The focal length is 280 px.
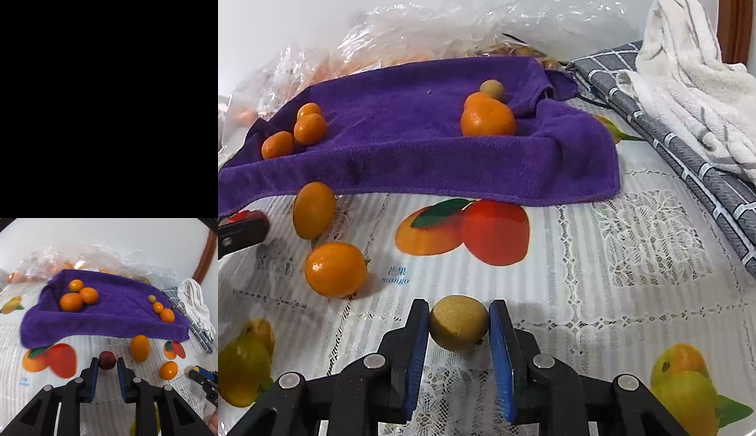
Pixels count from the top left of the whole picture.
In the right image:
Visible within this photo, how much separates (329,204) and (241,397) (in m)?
0.144

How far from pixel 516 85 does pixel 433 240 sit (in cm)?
22.3

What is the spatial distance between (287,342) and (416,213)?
0.118 metres

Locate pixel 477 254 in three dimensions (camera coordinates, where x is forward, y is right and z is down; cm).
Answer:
(15.9, -0.6, 2.1)

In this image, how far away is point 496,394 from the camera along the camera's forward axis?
0.106m

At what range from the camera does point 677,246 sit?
0.153 meters

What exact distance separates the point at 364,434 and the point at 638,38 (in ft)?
1.563

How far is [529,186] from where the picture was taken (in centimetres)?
17.7

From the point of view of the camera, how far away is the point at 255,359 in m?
0.108

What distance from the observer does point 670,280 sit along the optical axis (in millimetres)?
138

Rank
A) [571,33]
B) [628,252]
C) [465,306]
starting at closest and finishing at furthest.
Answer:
1. [465,306]
2. [628,252]
3. [571,33]

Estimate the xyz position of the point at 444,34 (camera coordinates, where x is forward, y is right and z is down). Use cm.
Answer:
(34.2, -5.4, -26.8)

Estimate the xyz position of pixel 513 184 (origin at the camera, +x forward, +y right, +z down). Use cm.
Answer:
(17.9, 1.7, -2.1)

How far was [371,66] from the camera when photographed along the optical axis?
0.351m

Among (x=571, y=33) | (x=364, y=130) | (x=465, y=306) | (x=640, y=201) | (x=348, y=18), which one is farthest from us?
(x=348, y=18)

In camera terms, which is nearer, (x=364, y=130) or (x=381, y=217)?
(x=381, y=217)

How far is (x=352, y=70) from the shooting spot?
351 millimetres

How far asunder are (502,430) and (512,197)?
0.441 feet

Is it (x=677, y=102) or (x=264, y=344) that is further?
(x=677, y=102)

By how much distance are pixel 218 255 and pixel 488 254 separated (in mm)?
170

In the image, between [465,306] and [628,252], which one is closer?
[465,306]

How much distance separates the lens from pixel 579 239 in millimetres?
162

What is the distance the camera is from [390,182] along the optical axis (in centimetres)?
19.2
